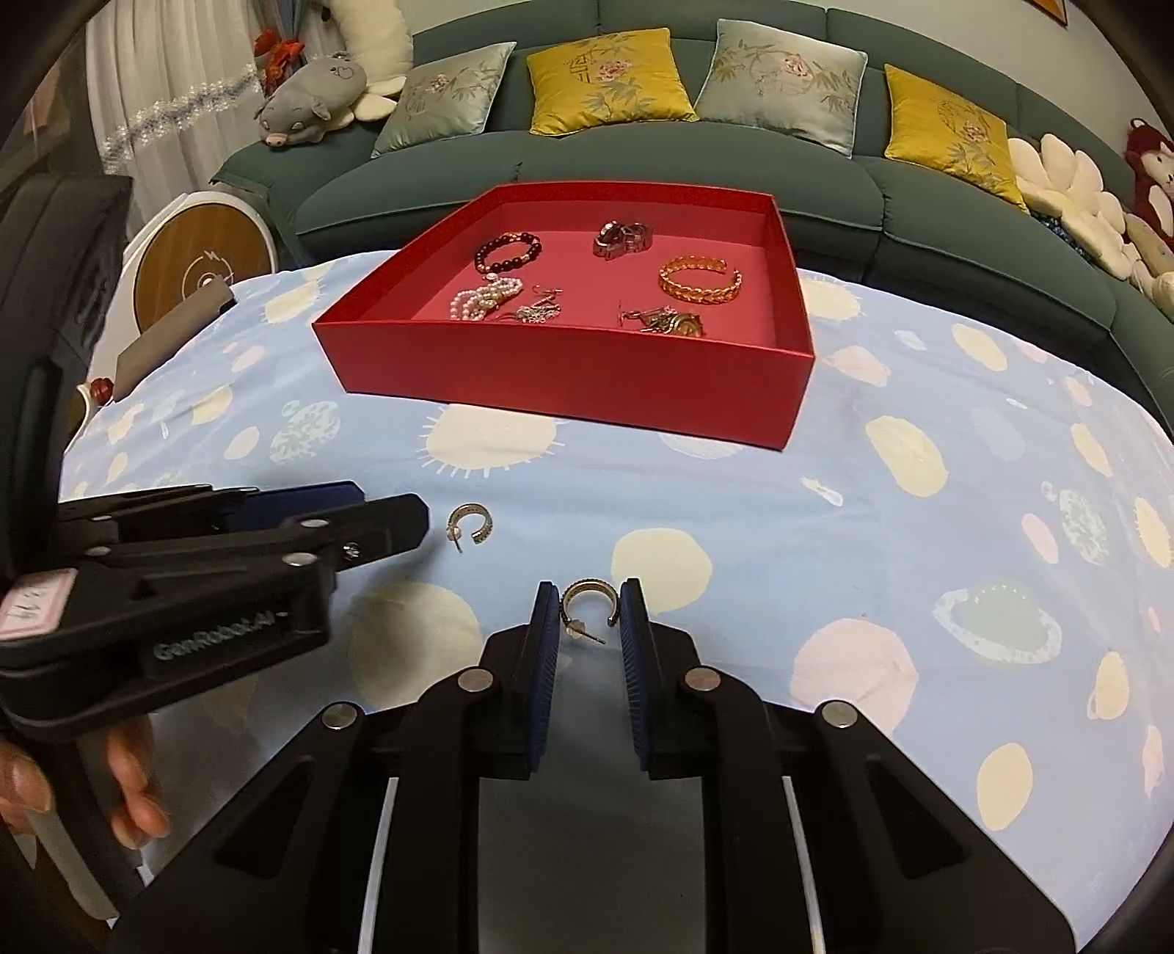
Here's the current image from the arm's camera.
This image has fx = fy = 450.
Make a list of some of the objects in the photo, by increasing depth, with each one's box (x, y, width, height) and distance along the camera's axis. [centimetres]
amber bracelet: [659, 256, 84, 49]; 26.6 cm
white pearl bracelet: [450, 272, 74, 49]; 26.7 cm
red box: [313, 182, 501, 267]; 31.2 cm

